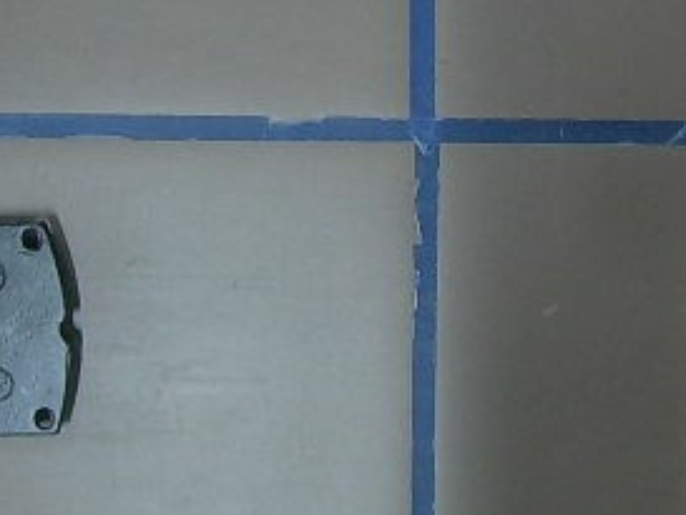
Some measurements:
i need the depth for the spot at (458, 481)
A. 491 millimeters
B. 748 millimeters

A

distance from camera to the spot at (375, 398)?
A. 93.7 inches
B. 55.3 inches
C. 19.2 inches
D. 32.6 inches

C

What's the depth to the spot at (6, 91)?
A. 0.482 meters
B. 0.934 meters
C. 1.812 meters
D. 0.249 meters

A

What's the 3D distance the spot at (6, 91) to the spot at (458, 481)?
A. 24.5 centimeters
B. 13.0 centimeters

A

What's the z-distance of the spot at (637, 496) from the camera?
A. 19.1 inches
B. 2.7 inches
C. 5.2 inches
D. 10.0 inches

A

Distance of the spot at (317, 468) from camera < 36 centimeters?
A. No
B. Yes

A

